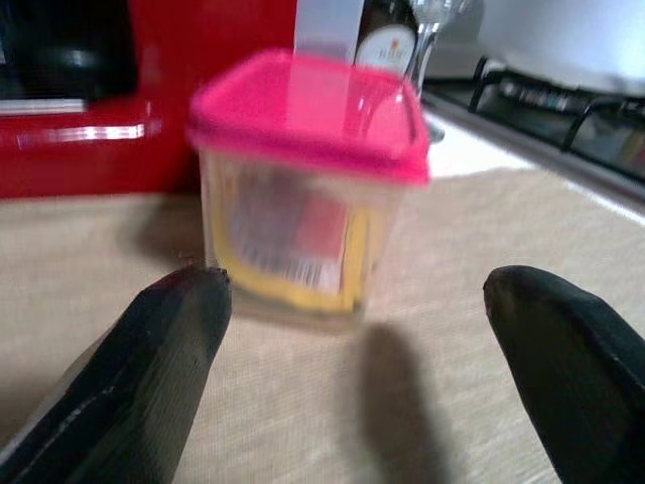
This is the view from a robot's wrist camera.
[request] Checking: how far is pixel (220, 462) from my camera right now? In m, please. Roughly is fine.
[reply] 0.10 meters
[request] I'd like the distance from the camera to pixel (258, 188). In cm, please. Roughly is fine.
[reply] 11 centimeters
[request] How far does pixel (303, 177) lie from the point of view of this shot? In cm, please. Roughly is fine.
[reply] 10 centimeters
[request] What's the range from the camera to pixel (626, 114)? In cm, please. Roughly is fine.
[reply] 39 centimeters
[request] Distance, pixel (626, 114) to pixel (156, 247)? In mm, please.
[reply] 445 millimeters
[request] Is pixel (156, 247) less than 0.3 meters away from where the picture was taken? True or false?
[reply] True
